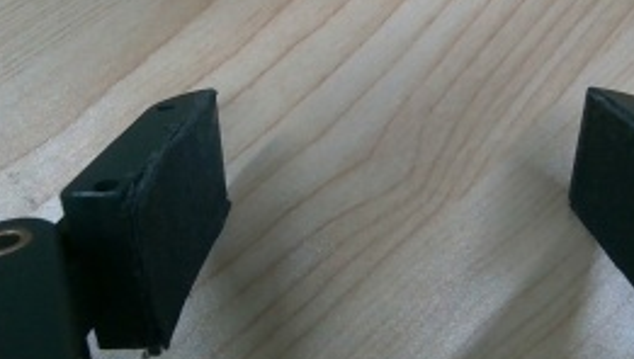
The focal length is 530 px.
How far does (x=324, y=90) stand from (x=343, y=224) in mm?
31

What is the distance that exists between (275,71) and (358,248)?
0.144ft

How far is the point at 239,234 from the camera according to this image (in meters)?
0.105

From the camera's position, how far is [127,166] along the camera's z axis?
0.235 ft

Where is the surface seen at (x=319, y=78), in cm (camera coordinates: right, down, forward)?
(0.1, -2.2, 11.6)

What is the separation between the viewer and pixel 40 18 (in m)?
0.127

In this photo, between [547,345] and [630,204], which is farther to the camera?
[547,345]

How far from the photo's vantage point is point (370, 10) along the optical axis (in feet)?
0.401

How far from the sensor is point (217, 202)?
10.4 cm

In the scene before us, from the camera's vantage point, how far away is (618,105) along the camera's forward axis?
0.075 meters

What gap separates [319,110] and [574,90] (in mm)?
57

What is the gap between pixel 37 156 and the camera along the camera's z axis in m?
0.114

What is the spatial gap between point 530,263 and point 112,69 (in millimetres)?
98

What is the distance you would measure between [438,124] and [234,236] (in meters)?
0.048

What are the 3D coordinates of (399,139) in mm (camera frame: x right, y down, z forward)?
(18, -9, 110)

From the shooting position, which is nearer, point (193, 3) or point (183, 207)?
point (183, 207)

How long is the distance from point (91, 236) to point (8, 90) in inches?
2.77

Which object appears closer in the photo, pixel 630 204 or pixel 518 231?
pixel 630 204

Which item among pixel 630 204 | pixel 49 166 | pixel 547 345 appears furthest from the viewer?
pixel 49 166

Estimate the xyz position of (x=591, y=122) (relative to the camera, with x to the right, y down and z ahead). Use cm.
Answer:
(4.4, -0.9, 8.0)

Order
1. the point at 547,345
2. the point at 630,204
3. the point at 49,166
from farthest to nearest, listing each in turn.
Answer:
the point at 49,166 → the point at 547,345 → the point at 630,204

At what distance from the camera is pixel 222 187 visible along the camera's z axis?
0.103 m

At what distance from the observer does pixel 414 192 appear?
0.106m
